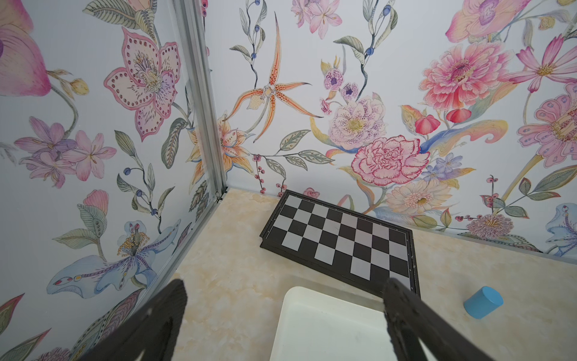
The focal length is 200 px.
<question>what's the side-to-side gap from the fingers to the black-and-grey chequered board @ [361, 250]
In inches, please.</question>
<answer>right: 6.2 in</answer>
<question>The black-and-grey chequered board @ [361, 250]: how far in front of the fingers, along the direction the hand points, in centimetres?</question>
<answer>24.8 cm</answer>
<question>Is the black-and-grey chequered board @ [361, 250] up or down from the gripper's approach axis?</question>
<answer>down</answer>
